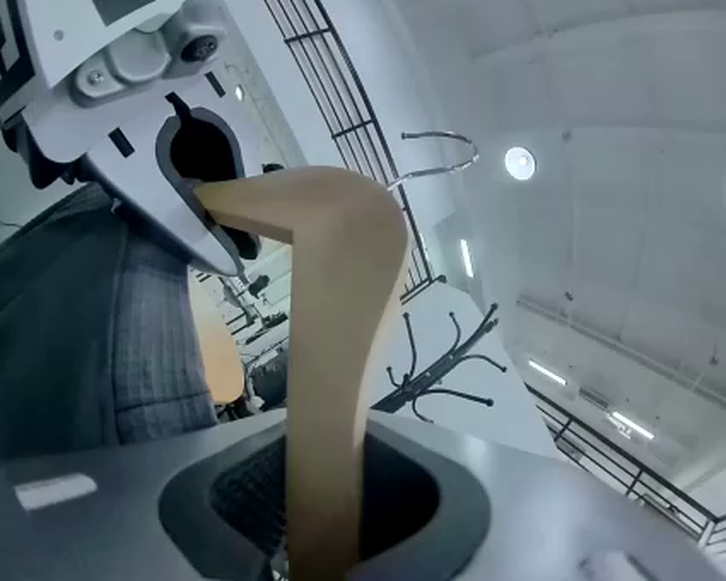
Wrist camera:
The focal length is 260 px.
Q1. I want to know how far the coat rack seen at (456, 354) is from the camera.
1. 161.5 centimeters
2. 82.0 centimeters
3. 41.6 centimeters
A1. 2.

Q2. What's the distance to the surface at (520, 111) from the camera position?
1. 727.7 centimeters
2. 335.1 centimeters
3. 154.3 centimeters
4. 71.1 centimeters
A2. 2.

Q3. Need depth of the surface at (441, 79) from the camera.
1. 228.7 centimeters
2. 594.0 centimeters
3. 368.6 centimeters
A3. 3.

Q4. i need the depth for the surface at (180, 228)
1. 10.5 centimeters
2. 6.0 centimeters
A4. 1.

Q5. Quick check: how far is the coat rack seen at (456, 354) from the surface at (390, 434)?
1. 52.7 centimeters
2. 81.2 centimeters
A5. 2.

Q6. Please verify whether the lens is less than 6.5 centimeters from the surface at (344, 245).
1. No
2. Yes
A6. 1.

